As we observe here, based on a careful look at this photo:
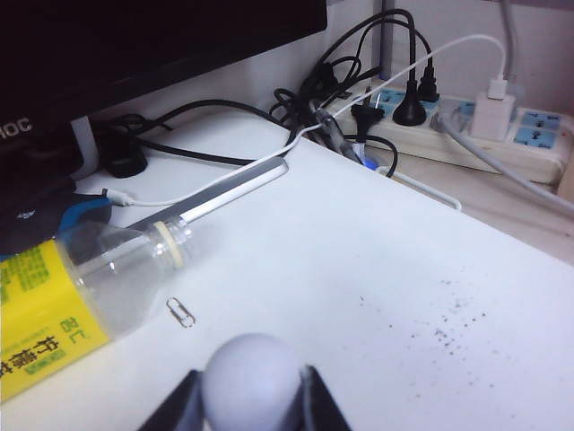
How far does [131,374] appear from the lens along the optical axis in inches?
8.69

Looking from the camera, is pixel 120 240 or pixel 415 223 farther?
pixel 415 223

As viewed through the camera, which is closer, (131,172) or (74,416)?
(74,416)

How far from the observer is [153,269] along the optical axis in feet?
0.807

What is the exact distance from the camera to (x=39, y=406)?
0.692 ft

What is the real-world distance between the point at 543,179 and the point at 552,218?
0.046m

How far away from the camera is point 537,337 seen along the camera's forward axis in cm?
21.6

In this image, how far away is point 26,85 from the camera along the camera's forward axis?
0.829 feet

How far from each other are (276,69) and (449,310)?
0.371 meters

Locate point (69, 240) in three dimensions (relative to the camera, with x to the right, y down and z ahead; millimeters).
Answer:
(-122, 13, 222)

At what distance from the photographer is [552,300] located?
0.233 meters

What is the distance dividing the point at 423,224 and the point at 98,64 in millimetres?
248

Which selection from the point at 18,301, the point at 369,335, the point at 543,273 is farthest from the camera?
the point at 543,273

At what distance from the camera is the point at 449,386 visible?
7.88 inches

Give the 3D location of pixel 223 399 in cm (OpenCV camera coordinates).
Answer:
(-1.5, 3.9, 8.7)

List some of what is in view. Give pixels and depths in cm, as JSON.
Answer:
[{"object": "power strip", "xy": [504, 156], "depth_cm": 40.7}, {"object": "paper clip", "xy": [180, 312], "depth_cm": 25.0}, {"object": "yellow label", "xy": [54, 304], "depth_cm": 19.8}]

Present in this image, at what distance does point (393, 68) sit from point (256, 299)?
43.1cm

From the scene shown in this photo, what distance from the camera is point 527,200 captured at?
0.391 m
